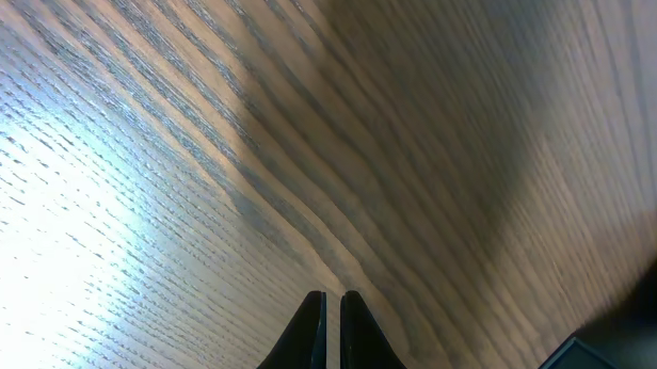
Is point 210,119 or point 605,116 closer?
point 210,119

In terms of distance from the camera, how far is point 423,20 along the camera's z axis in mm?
150

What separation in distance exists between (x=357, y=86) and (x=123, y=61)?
88 millimetres

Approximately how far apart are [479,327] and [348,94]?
174mm

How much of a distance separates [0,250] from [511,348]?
285 millimetres

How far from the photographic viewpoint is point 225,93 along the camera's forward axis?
132 millimetres

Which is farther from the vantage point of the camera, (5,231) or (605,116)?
(605,116)

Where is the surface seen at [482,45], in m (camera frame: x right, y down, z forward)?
(0.074, -0.066, 0.164)

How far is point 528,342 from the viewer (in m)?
0.245

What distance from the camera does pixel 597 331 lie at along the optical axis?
27.2cm

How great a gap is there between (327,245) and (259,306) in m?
0.043

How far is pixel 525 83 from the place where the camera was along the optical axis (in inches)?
7.04

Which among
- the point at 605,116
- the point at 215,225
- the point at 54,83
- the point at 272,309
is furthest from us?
the point at 605,116

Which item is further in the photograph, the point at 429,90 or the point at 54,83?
the point at 429,90

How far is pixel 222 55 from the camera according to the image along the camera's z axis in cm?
12.8

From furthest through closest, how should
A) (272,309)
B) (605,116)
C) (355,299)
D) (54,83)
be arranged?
(605,116)
(272,309)
(54,83)
(355,299)

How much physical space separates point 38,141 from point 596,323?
1.204ft

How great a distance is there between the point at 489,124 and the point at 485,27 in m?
0.047

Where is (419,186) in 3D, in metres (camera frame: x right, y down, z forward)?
(0.046, 0.001, 0.174)

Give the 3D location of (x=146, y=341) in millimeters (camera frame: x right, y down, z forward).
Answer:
(-78, 68, 148)

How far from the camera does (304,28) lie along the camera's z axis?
0.442 feet

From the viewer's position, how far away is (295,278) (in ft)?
0.540

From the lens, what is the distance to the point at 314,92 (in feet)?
0.469
